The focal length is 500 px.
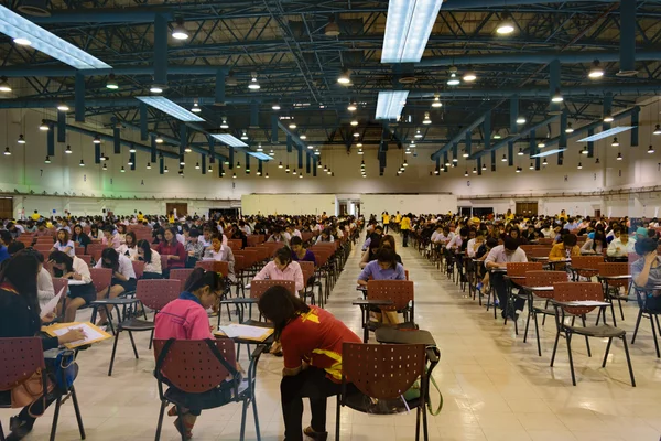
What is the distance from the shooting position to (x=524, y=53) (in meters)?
13.8

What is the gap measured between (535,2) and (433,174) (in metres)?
30.4

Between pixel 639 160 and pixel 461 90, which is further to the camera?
pixel 639 160

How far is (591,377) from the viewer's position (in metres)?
4.99

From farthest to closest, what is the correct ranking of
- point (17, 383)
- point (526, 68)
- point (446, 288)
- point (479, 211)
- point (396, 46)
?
1. point (479, 211)
2. point (526, 68)
3. point (446, 288)
4. point (396, 46)
5. point (17, 383)

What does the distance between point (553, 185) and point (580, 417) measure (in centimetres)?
3525

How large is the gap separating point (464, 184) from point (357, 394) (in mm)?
38062

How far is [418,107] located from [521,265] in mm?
19488

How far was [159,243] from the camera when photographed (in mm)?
10078

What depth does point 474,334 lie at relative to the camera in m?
6.80

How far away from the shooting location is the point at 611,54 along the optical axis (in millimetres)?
12836

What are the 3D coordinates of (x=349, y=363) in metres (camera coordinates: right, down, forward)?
(0.12, 0.85, 3.01)

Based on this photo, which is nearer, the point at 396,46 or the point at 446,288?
the point at 396,46

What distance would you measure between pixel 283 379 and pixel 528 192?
37.1 meters

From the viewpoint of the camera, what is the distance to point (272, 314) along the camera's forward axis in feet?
9.74

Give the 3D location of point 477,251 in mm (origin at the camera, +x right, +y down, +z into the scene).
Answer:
(2686, 573, 9188)

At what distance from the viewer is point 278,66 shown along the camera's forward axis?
18.7 m

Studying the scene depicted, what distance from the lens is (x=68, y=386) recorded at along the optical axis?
3471mm

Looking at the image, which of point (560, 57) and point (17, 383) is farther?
point (560, 57)

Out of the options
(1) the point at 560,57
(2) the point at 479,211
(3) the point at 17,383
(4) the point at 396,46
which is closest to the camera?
(3) the point at 17,383

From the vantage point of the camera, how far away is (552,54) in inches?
519

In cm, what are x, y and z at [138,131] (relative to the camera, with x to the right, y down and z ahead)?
(-1318, -608, 3450)

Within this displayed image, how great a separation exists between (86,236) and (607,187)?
30.0m
